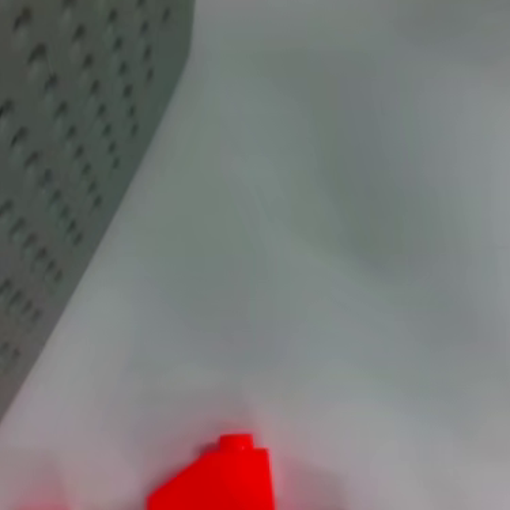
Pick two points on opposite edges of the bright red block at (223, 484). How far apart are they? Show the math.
Real size ≈ 2.8 cm
Opposite edges: (157, 490), (271, 481)
Size in the image = √((271 − 157)² + (490 − 481)²) = 114 px
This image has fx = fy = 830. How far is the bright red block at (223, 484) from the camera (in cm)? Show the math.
Depth = focal length × real size ÷ size in the image = 830 × 2.8 ÷ 114 = 20.4 cm
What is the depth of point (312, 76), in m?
0.24
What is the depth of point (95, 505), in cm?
21.3
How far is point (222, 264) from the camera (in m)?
0.23
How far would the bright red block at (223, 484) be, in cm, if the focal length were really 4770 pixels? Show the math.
Depth = focal length × real size ÷ size in the image = 4770 × 2.8 ÷ 114 = 117.2 cm
